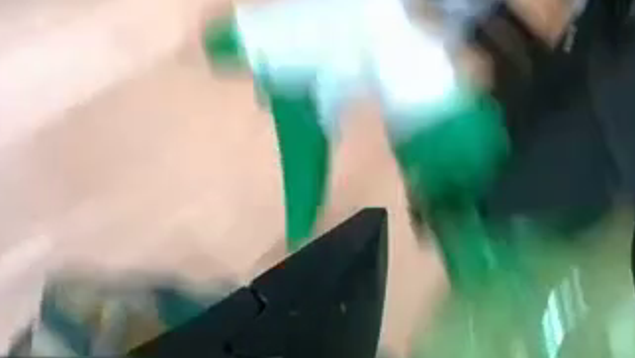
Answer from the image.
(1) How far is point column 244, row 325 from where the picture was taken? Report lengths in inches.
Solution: approximately 2.7 inches
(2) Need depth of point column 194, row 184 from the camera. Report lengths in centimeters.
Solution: approximately 41.0 centimeters
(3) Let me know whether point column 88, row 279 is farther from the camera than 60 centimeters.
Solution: no
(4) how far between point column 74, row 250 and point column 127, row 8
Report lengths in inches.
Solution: approximately 6.5 inches
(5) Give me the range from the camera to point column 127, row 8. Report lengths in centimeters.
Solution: approximately 44.3 centimeters
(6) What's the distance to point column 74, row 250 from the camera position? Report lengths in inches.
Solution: approximately 14.6 inches
